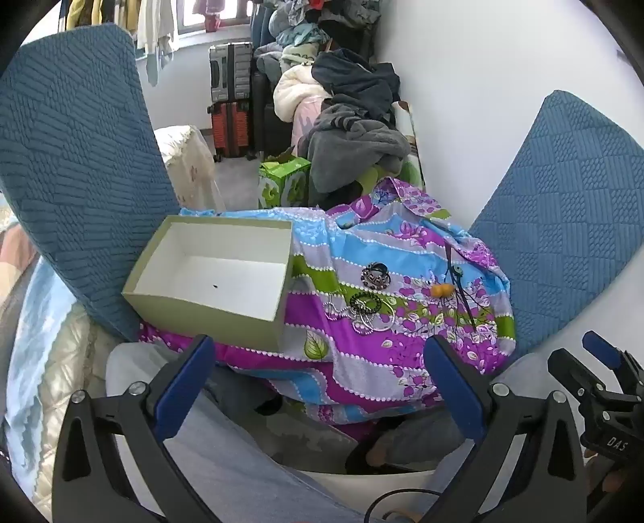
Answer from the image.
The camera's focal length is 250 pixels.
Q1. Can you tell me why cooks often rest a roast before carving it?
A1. To help it keep its juices

Q2. What's the additional depth of the surface at (310, 62) compared with the green box seen at (209, 273), in centimetres?
A2. ~47.5 cm.

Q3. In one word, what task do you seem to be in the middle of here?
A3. Sorting

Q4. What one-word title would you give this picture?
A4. Accessories

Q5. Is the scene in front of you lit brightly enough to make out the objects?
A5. Yes, it is bright enough to see the objects clearly.

